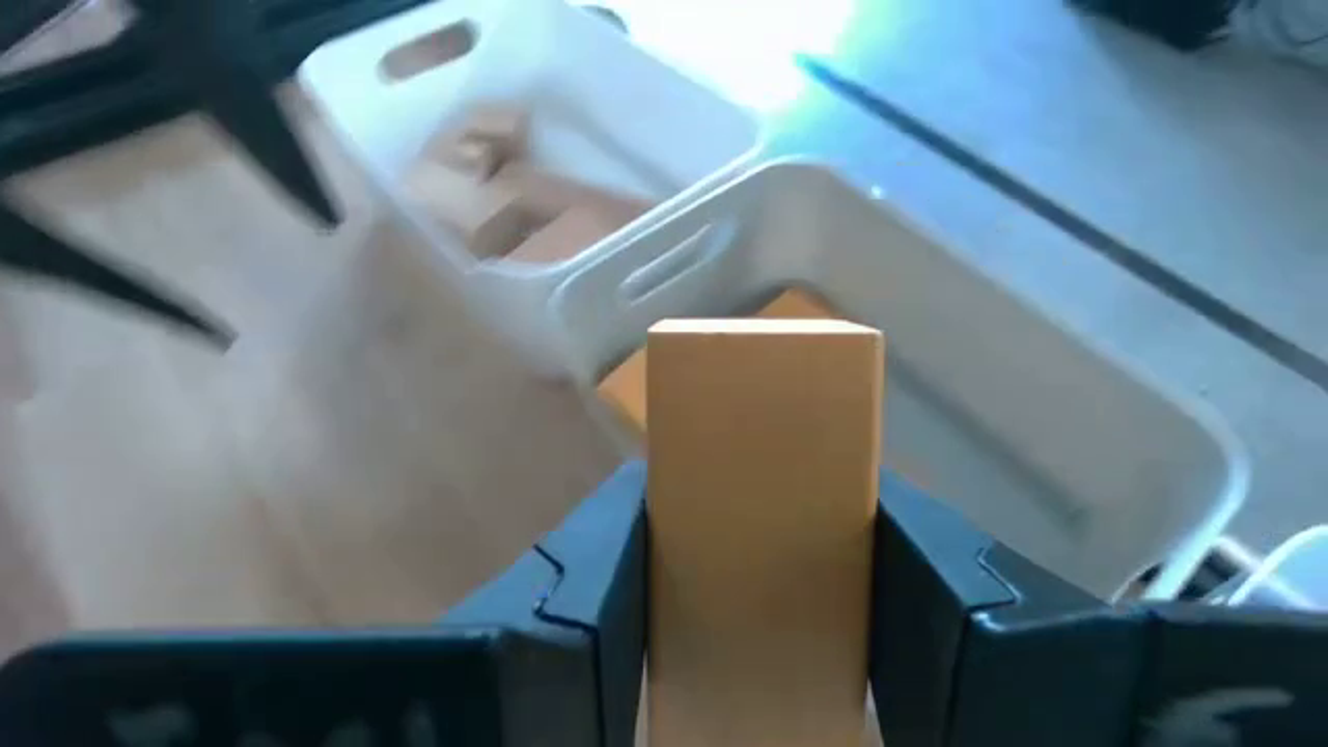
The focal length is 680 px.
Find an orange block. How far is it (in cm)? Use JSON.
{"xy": [766, 424], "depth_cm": 8.3}
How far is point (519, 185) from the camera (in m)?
0.343
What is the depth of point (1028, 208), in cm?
166.5
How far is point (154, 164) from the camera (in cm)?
39.1
